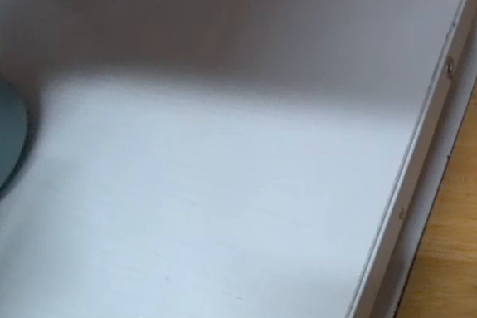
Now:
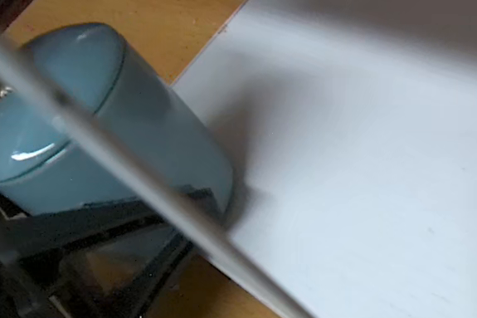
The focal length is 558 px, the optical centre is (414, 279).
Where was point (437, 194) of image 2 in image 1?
[167, 233]
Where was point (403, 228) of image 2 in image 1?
[136, 278]
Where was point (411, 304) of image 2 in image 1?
out of view
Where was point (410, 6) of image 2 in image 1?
[113, 21]
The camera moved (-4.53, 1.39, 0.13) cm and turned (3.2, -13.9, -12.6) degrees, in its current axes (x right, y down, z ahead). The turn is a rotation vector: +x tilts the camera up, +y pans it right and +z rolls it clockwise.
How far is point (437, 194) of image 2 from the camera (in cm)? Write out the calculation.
Match in image 1: (167, 233)
Lens distortion: small, but non-square pixels can throw off triangulation
Estimated depth ≈ 22.4 cm
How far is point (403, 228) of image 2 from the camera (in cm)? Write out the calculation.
Match in image 1: (136, 278)
Lens distortion: small
Without the rotation = (136, 278) rotated by (-3.2, 13.9, 12.6) degrees = (292, 266)
Parallax in x = 292 - 403 = -111 px
Pixels from centre = 292 - 414 = -122 px
Depth = (focal length × move right - pixels from centre × move ahead) / parallax = (558 × (-4.53) - (-122) × 0.13) / (-111) = (-2527.74 - (-15.86)) / (-111) = -2511.88 / (-111) = 22.6 cm
